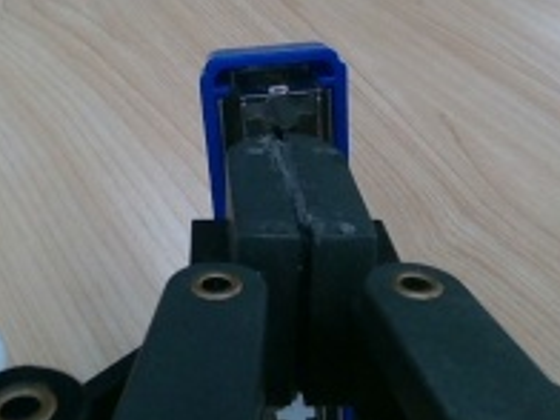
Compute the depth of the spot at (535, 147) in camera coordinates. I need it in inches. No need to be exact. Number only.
10
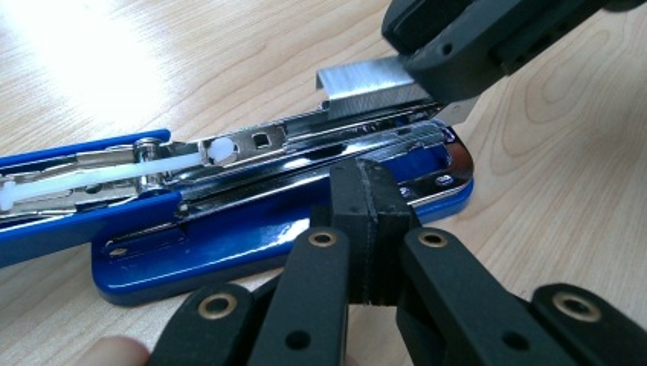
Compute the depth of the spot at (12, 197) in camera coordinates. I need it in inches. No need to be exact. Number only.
3
